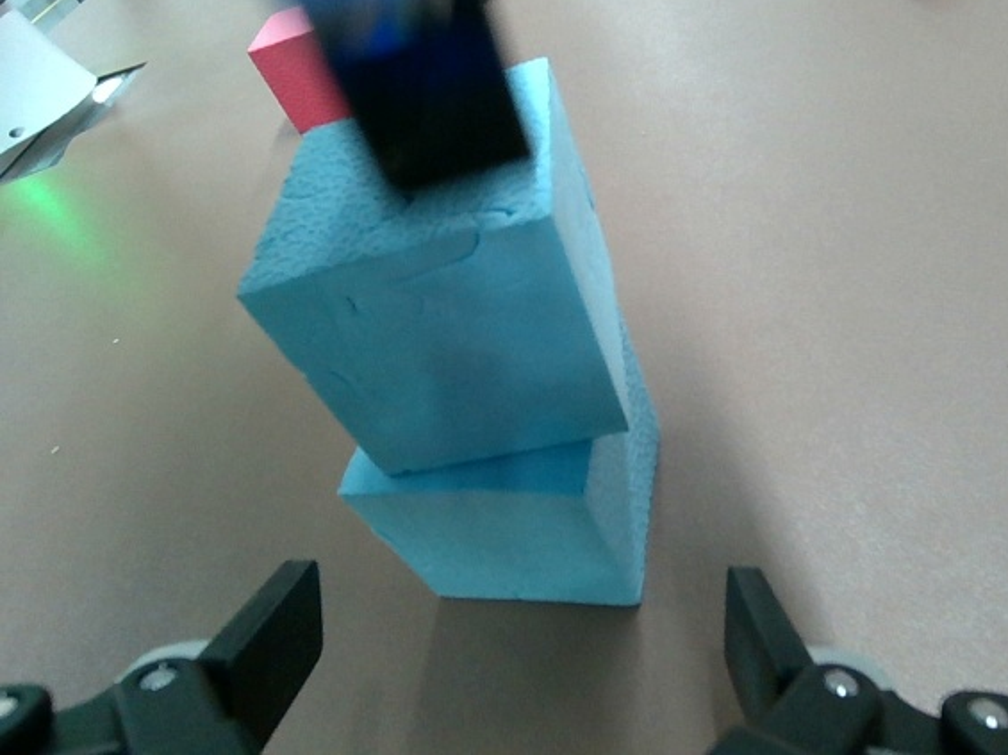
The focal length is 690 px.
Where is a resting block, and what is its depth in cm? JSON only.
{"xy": [548, 523], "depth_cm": 15.1}
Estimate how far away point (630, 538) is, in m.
0.17
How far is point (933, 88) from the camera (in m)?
0.30
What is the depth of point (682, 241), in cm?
28.0
